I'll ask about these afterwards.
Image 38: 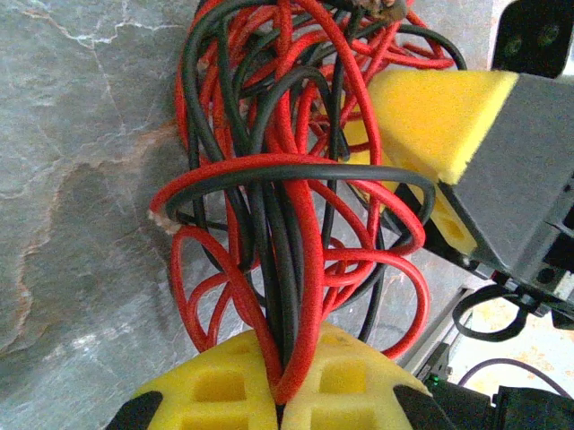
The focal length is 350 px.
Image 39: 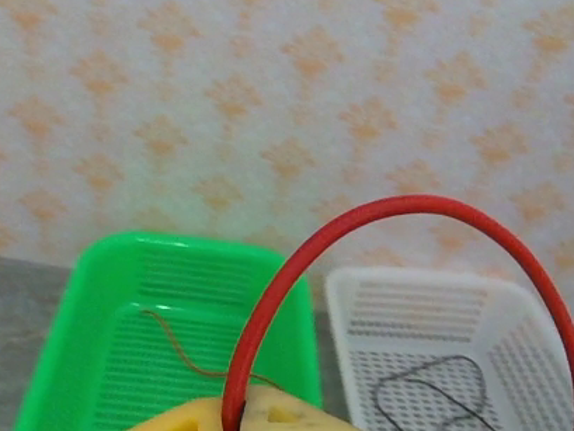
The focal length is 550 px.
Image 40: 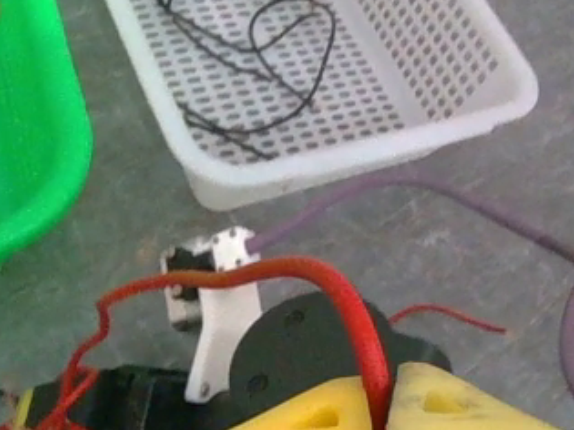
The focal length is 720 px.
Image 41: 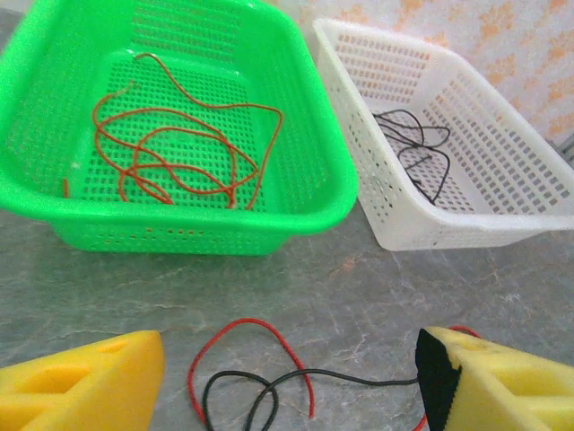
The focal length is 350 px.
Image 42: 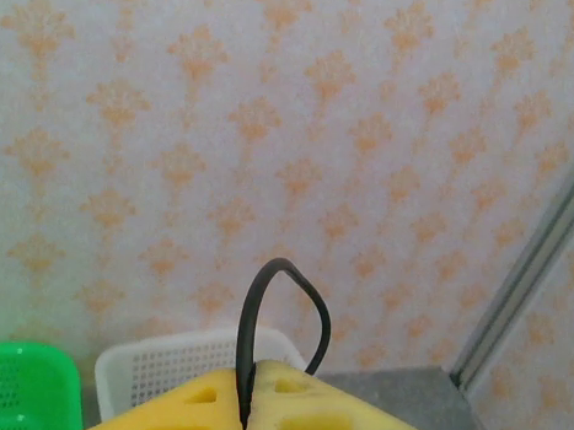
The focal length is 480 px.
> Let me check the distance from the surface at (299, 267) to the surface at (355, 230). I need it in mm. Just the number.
89
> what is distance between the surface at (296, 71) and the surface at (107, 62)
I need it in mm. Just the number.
189
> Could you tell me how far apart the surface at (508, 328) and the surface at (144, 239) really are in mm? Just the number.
610
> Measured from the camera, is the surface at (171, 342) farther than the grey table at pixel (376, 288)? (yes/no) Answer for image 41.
No.
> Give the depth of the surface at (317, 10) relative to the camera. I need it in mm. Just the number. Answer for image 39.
520
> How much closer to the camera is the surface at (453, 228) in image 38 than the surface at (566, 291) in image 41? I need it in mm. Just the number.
324
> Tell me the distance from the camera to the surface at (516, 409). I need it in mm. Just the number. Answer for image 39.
664
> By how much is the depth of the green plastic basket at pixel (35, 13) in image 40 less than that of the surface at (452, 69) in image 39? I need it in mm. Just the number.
144
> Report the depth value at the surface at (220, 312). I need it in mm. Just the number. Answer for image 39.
698
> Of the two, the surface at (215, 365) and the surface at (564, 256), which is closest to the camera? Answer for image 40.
surface at (215, 365)
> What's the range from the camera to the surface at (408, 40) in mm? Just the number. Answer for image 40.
563
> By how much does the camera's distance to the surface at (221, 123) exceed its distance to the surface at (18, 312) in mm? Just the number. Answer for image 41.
182
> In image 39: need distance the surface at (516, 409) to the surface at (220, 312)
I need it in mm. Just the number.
364
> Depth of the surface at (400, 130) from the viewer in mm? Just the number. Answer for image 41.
542
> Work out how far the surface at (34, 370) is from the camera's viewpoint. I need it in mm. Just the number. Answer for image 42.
554
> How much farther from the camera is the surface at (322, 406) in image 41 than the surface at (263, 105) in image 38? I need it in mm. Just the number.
186
